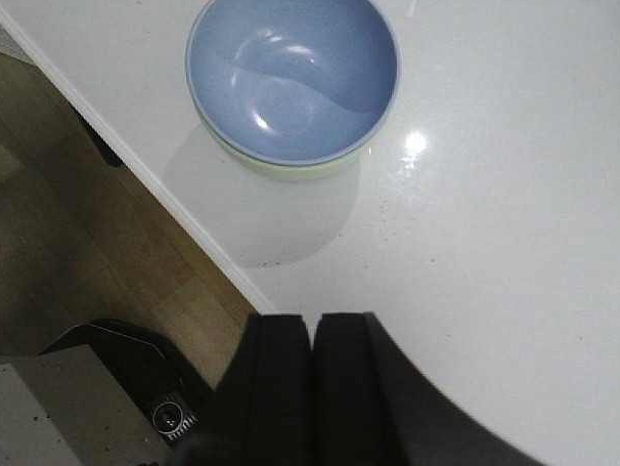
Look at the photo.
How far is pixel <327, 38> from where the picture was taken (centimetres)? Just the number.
36.2

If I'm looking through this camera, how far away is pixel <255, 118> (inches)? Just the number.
14.3

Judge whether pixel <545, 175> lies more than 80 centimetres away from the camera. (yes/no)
no

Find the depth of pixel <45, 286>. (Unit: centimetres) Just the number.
109.3

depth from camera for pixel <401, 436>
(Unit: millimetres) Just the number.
74

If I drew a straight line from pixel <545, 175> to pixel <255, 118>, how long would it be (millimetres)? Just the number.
220

